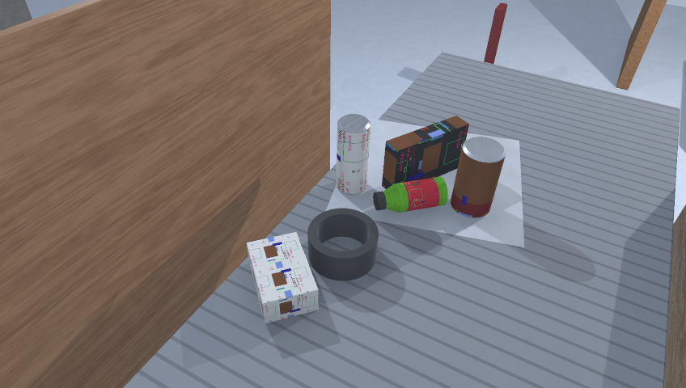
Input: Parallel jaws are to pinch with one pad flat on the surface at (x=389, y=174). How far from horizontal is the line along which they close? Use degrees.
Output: 0
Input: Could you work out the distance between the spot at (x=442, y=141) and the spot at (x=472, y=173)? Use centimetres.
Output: 10.9
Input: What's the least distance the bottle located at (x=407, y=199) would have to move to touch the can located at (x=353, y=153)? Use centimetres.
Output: 3.6
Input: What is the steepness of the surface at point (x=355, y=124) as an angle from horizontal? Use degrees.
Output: 0
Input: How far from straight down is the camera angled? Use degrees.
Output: 50
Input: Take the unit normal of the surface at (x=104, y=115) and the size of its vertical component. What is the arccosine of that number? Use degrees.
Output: 90
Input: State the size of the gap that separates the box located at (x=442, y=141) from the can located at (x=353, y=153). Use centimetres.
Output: 2.7
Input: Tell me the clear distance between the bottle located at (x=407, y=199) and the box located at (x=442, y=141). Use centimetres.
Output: 0.9
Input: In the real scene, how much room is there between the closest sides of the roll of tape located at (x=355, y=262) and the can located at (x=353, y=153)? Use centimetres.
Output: 8.5
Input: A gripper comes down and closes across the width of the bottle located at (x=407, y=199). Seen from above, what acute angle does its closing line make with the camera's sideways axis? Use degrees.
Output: 74
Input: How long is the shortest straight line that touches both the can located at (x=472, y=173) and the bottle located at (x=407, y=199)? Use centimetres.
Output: 1.2
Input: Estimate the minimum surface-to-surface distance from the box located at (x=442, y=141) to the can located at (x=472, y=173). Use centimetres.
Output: 5.7
